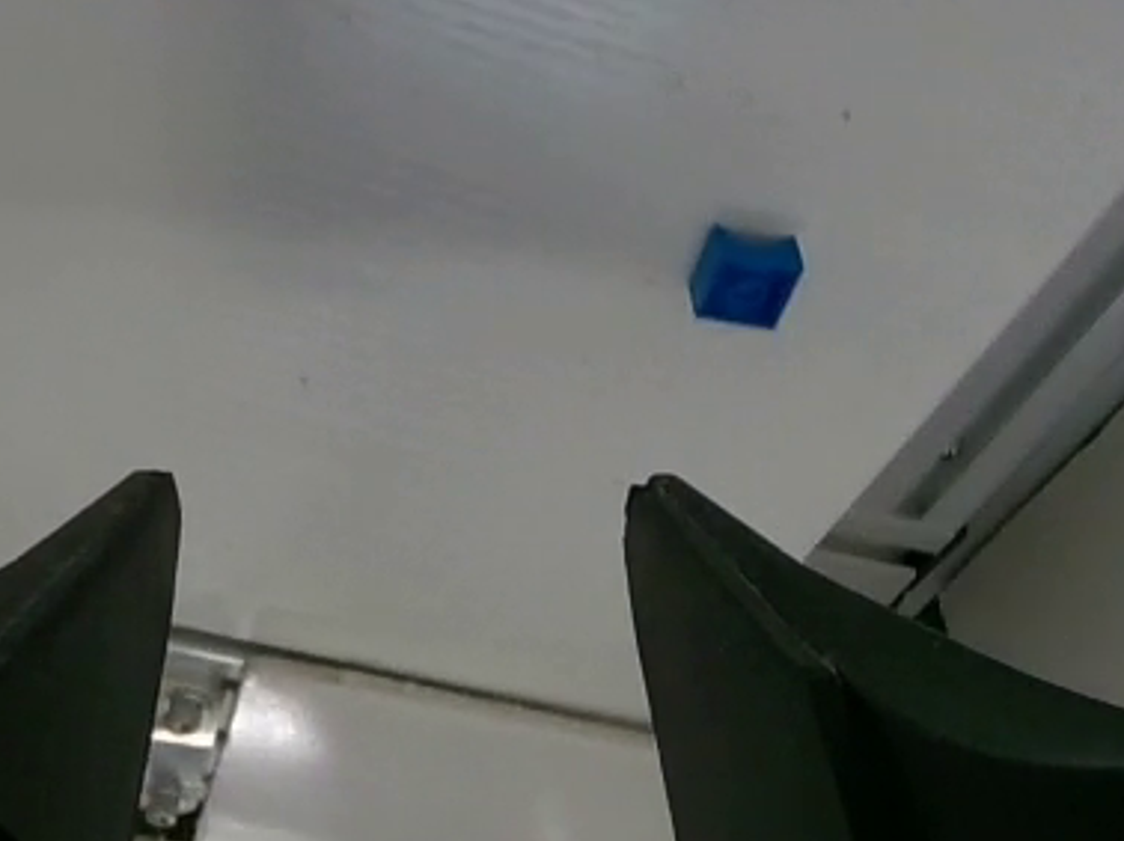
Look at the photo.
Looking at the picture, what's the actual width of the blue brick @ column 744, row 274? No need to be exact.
approximately 2 cm
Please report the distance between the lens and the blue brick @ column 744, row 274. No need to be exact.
approximately 21 cm
